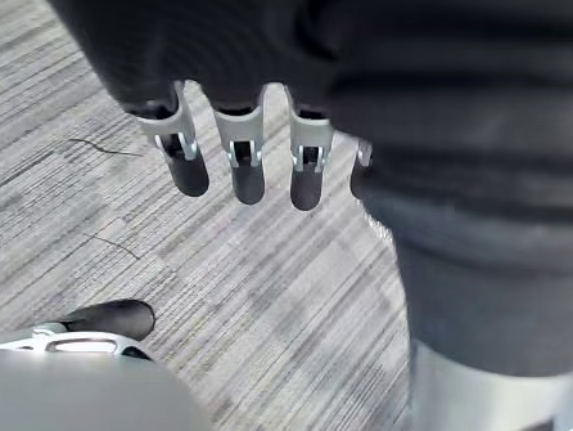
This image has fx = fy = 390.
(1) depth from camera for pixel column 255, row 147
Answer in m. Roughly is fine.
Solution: Estimated at 0.18 m.
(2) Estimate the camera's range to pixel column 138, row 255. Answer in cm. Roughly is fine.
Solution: It's roughly 55 cm from the lens.
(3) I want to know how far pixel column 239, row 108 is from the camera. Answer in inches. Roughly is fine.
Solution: 5 in from the camera.
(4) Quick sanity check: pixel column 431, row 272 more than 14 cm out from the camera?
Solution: no
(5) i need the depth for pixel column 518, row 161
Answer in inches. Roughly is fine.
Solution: About 2 in.
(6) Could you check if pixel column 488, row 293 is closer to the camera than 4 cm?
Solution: no
